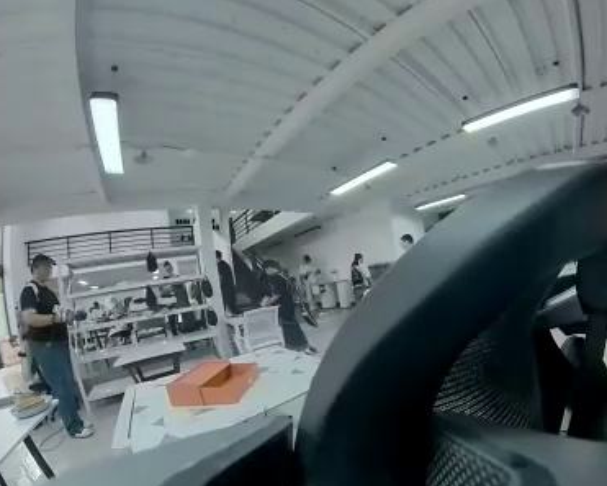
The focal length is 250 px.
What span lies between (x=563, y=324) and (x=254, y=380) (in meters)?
0.95

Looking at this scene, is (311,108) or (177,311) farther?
(177,311)

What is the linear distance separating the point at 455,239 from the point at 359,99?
2.80m

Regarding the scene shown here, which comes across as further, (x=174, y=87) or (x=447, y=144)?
(x=447, y=144)

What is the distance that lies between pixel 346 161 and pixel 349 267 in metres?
2.27

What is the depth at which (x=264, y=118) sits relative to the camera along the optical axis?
261.7 centimetres

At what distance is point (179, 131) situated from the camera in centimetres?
257.1

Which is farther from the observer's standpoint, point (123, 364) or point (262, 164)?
point (262, 164)

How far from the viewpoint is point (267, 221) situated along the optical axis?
558.2cm

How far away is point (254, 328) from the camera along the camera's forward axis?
294.5 centimetres

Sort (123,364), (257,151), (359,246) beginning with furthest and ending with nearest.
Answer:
(359,246), (257,151), (123,364)

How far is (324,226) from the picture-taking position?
551.3cm

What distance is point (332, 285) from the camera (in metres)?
5.23

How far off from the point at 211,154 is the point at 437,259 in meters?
3.53

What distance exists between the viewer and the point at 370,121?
2.79 m

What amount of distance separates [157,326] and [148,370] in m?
1.39

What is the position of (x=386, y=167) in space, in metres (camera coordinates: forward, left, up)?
(3.106, -1.059, 1.016)

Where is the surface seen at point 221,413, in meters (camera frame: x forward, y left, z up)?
(0.640, 0.271, -0.504)

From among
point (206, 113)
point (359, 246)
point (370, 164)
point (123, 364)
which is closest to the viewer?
point (123, 364)

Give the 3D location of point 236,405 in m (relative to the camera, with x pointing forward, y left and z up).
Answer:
(0.682, 0.233, -0.503)

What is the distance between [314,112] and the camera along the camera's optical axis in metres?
2.30

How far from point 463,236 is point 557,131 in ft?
15.37

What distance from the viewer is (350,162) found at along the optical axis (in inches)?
150.86
